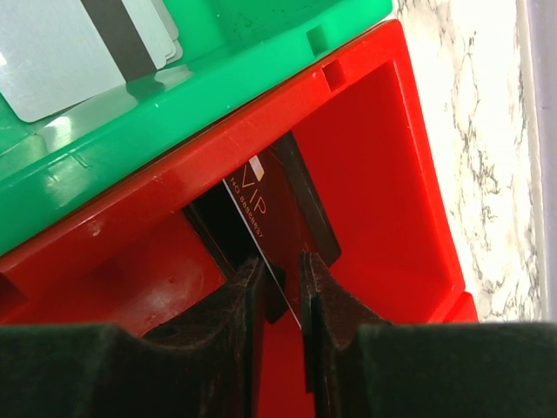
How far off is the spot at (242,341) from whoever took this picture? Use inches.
3.2
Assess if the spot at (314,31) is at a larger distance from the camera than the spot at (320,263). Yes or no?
No.
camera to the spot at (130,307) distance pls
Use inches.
6.1
